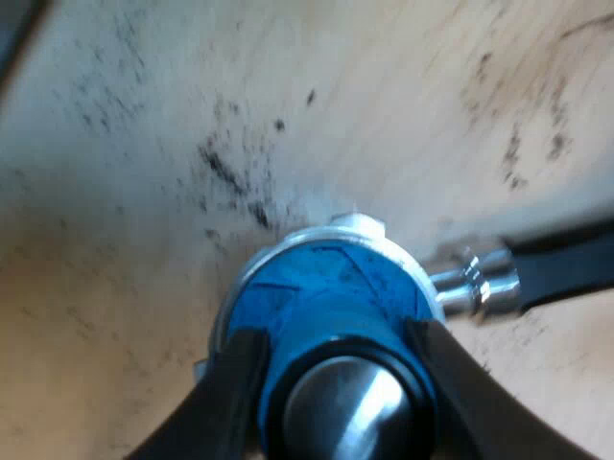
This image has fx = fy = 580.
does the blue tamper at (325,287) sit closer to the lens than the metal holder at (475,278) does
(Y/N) Y
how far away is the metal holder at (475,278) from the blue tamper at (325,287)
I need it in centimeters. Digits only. 7.4
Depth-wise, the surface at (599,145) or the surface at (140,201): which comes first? surface at (140,201)
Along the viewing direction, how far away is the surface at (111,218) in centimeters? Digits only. 17.5
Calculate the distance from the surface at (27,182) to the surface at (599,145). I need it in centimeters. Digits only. 18.5
